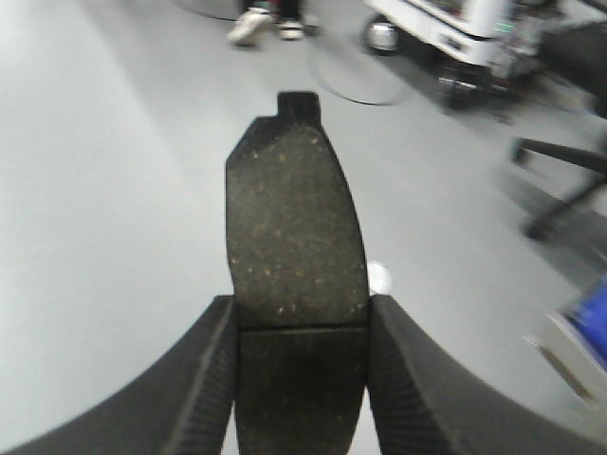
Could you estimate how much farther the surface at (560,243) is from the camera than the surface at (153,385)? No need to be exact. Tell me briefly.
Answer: by 1.4 meters
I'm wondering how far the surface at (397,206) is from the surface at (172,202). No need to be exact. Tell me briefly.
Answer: Best guess: 0.7 meters.
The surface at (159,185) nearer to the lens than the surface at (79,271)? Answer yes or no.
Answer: no
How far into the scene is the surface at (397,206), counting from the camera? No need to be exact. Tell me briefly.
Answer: Estimated at 1.6 meters.
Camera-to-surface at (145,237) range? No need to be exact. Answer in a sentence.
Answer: It's roughly 1.4 meters from the lens.
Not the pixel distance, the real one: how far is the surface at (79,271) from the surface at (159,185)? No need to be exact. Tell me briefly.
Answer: 0.4 meters
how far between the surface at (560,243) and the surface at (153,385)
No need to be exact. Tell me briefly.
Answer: Close to 1.6 meters.
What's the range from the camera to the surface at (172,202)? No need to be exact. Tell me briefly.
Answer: Estimated at 1.5 meters.
